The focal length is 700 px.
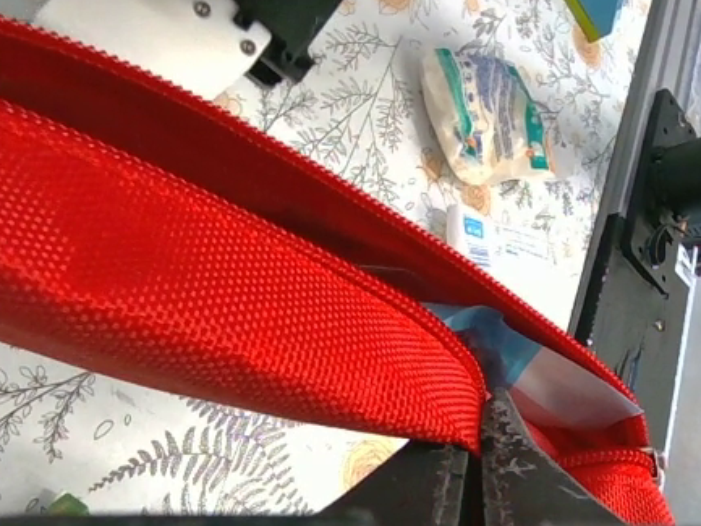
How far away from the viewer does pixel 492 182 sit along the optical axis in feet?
1.432

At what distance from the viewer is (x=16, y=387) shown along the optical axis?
0.266 meters

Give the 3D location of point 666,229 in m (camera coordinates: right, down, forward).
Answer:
(0.268, -0.030, 0.557)

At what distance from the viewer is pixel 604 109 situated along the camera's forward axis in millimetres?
564

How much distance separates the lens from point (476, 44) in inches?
18.51

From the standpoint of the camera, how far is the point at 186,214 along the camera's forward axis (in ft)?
0.303

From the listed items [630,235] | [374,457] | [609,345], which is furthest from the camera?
[630,235]

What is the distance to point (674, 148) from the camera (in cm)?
56.5

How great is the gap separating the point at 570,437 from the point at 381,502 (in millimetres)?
70

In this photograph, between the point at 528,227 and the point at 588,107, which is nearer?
the point at 528,227

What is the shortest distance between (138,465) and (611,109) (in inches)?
18.39

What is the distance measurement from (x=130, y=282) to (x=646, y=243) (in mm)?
523

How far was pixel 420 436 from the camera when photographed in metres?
0.103

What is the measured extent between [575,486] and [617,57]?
58.9 centimetres

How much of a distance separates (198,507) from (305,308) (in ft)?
0.736

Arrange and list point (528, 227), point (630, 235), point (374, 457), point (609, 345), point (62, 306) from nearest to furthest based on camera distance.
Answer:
point (62, 306) → point (374, 457) → point (528, 227) → point (609, 345) → point (630, 235)

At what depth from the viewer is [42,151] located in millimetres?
87

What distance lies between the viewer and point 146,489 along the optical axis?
0.928 ft

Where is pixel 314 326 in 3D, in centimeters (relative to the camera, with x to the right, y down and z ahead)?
(-0.4, 0.9, 9.7)

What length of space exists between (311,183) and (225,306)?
0.025 metres

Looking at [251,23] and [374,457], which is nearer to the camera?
[251,23]

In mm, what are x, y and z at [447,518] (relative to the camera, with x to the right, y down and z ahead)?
(11, 30, 78)

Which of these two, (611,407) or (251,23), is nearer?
(611,407)
